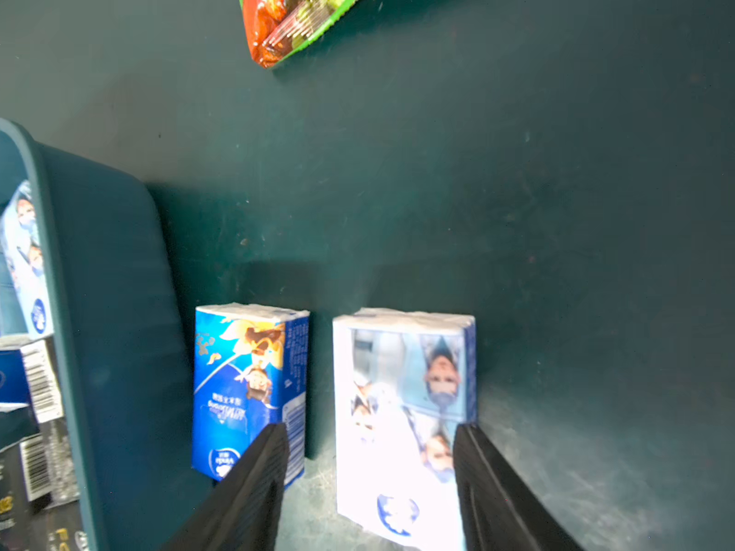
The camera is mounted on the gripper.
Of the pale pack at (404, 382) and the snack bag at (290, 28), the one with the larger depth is the snack bag.
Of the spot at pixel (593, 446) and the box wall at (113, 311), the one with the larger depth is the box wall at (113, 311).
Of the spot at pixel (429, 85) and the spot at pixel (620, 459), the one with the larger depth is the spot at pixel (429, 85).
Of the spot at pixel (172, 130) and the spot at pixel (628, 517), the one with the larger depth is the spot at pixel (172, 130).
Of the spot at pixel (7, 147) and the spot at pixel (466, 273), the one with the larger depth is the spot at pixel (7, 147).
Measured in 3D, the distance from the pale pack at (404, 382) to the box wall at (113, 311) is 0.14 metres.
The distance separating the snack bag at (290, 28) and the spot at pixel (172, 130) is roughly 0.10 metres.
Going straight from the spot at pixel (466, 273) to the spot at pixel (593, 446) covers 0.07 metres.
